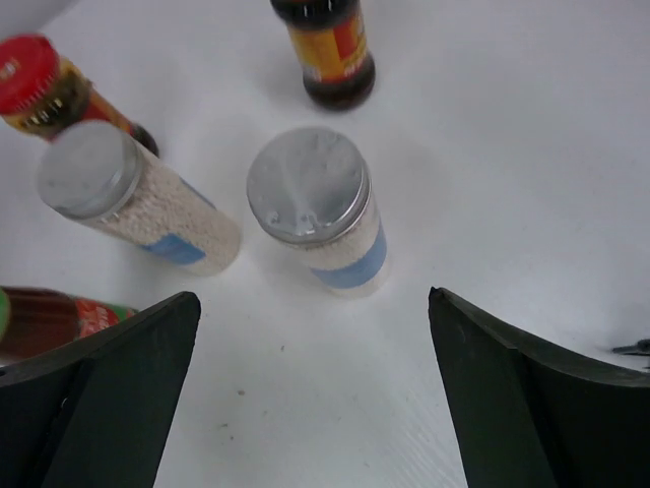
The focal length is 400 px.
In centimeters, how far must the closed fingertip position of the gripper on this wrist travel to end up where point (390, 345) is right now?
16.5

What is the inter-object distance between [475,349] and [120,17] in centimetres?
55.8

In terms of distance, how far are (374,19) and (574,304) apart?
1.026 feet

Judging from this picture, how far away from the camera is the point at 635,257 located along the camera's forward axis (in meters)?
0.278

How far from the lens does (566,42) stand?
33.9 centimetres

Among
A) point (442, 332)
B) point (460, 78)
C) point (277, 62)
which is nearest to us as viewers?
point (442, 332)

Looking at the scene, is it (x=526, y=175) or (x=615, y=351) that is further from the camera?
(x=526, y=175)

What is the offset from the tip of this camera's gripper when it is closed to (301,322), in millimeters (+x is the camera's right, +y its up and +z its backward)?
(-15, -40, -167)

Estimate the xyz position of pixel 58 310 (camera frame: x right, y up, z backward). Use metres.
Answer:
(-0.173, -0.041, -0.255)

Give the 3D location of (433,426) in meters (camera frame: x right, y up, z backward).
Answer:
(0.073, -0.123, -0.274)

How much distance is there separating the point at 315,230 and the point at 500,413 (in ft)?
0.353

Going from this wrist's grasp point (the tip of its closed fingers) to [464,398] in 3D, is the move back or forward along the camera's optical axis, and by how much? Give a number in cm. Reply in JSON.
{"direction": "back", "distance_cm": 3.7}

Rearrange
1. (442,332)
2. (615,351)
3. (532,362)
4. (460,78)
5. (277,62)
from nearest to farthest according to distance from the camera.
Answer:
(532,362) < (442,332) < (615,351) < (460,78) < (277,62)

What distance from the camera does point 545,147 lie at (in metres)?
0.315

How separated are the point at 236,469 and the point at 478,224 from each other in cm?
25.9

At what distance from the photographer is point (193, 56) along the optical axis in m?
0.430

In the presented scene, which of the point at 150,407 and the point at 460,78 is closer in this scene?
the point at 150,407

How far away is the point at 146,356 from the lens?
0.108m

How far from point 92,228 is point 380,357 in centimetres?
20.8

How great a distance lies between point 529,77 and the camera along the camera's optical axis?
13.25 inches

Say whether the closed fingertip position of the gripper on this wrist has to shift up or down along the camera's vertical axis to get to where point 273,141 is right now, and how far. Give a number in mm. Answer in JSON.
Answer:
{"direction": "up", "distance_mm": 71}

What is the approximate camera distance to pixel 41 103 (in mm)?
282

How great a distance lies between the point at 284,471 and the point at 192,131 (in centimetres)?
31.5

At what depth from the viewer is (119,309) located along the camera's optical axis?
1.035 feet

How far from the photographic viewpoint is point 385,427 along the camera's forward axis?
11.04 inches

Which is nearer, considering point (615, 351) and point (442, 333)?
point (442, 333)

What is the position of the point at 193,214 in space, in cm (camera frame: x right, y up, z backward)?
(-9.3, 2.3, -27.8)
